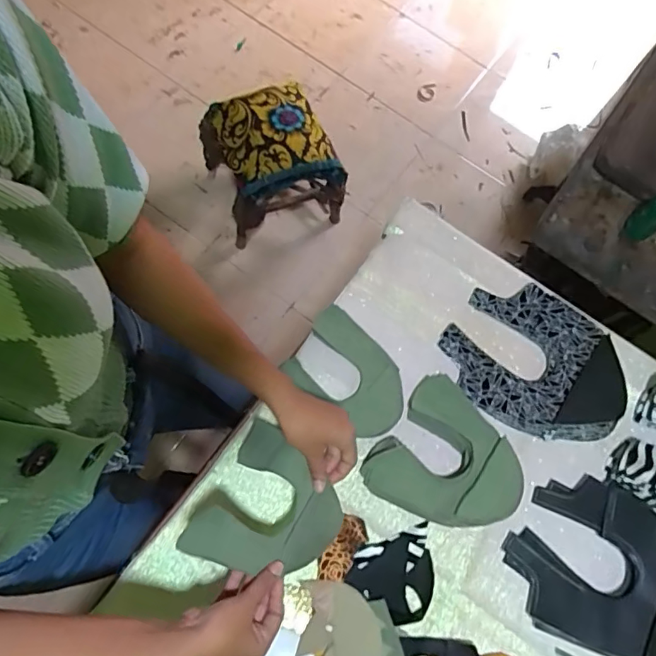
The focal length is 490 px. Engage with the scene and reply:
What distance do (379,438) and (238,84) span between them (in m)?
1.391

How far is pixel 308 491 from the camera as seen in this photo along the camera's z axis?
1.759 feet

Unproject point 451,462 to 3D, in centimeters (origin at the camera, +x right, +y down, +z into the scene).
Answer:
(16.1, 17.5, 64.2)

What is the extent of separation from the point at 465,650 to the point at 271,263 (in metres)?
1.147

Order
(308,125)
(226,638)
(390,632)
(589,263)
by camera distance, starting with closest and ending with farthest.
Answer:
(226,638) → (390,632) → (589,263) → (308,125)

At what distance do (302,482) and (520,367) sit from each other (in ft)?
1.174

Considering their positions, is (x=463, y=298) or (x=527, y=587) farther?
(x=463, y=298)

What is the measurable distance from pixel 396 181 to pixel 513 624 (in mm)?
1354

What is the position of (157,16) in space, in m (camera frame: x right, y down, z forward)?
(-0.582, -1.065, 1.688)

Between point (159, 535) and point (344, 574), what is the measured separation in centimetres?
22.3

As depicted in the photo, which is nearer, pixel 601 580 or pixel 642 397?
pixel 601 580

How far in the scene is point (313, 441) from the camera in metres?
0.501

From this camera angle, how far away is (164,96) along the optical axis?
1.598 meters

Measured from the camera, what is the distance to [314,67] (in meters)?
1.749

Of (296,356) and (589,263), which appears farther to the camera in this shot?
(589,263)

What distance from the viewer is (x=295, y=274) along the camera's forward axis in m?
1.502

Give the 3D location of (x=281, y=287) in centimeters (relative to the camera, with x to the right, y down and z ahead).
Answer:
(-14.1, -12.0, 148.5)

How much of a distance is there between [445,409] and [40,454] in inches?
18.87

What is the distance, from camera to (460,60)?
1854 millimetres

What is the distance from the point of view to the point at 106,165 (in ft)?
1.096

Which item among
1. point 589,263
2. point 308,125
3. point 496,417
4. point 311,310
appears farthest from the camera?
point 311,310

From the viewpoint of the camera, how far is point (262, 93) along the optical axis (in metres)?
1.233

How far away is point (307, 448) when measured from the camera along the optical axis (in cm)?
50.2
